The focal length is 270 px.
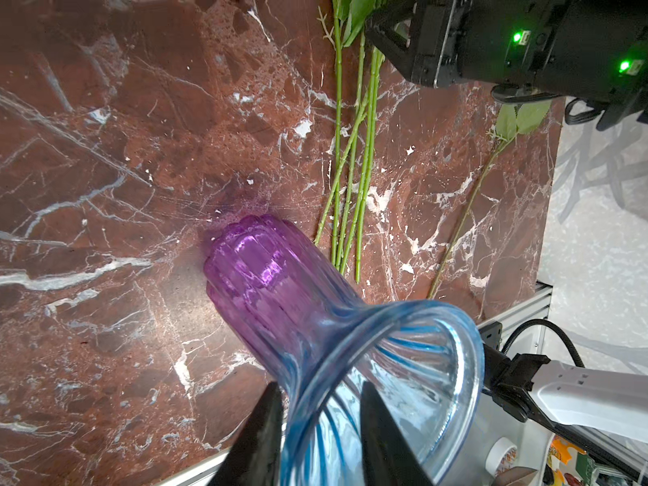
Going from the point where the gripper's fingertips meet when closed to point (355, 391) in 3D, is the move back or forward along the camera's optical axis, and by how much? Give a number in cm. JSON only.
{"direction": "forward", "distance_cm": 3.8}

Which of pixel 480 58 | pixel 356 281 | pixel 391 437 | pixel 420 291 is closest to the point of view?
pixel 391 437

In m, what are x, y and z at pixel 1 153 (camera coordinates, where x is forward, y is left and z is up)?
(0.189, 0.227, 0.059)

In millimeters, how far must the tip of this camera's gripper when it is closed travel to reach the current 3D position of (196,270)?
216

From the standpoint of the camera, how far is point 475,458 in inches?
25.23

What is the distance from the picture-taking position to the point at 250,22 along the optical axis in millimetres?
247

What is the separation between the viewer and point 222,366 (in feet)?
0.990

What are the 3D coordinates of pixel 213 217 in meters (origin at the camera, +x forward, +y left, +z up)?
(0.265, 0.109, 0.024)

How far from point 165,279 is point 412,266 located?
0.325 meters

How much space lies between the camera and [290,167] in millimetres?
292

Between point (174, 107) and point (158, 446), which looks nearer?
point (174, 107)

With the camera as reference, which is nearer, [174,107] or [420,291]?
[174,107]

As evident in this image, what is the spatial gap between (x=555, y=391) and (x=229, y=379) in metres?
0.417

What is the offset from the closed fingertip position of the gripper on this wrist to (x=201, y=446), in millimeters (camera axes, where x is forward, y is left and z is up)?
(215, 138, -165)

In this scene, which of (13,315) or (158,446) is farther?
(158,446)

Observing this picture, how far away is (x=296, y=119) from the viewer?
0.285 meters

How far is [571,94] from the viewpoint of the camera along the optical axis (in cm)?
17.9

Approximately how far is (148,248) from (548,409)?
52.8 centimetres

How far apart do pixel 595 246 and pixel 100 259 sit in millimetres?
847

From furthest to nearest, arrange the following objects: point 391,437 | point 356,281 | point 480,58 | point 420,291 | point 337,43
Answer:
point 420,291, point 356,281, point 337,43, point 480,58, point 391,437

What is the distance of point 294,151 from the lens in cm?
29.1

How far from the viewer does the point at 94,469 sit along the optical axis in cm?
26.1

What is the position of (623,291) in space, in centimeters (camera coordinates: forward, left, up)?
(55.9, -60.8, -9.1)

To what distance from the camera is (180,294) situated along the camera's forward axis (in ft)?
0.871

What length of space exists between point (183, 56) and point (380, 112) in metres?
0.215

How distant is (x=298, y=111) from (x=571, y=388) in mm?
458

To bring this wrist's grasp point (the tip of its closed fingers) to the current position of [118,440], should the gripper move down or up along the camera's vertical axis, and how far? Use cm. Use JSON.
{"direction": "down", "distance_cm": 13.0}
